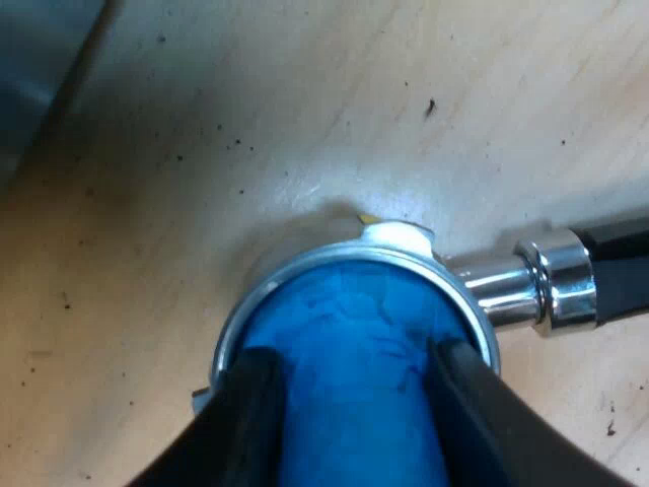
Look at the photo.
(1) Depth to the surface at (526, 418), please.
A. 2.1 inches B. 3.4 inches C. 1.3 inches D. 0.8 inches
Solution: B.
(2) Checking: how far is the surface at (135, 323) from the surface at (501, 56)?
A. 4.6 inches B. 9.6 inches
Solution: A.
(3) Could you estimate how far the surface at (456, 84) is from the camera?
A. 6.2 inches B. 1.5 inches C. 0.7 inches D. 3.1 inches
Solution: A.
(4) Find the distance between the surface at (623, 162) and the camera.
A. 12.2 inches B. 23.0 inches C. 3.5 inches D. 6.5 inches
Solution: D.
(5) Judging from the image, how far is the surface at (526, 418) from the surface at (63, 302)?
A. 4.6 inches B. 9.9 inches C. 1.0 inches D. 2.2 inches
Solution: A.
